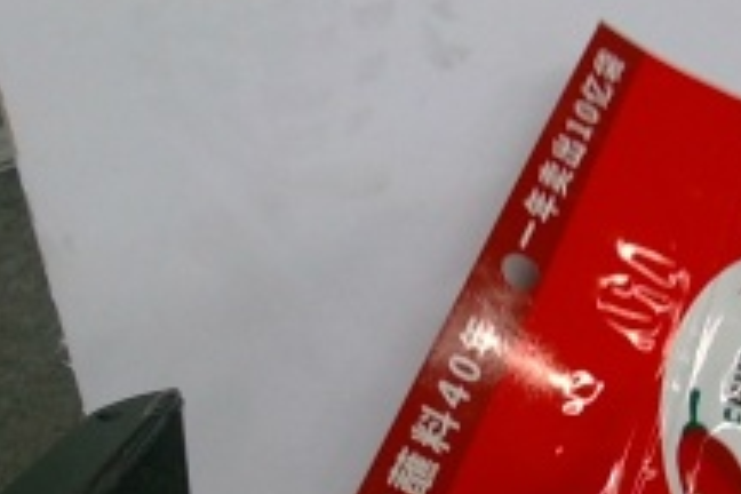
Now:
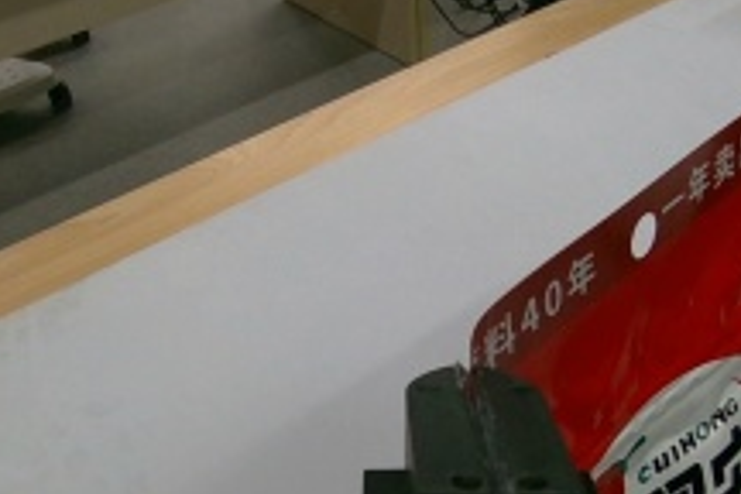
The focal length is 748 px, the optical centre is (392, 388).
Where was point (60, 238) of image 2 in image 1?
out of view
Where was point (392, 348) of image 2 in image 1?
out of view
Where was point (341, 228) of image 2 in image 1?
out of view
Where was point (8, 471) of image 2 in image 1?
out of view
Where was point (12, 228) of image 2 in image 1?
out of view
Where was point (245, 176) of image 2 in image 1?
out of view
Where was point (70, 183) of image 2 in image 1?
out of view
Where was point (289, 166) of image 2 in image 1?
out of view
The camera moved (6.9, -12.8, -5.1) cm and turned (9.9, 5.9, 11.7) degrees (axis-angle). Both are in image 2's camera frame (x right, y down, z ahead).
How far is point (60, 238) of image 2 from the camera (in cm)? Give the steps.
Same point in image 1: out of view, so can't triangulate
Depth by eye ≈ 44.7 cm
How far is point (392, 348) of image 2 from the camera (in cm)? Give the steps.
Same point in image 1: out of view, so can't triangulate
Depth by eye ≈ 34.5 cm
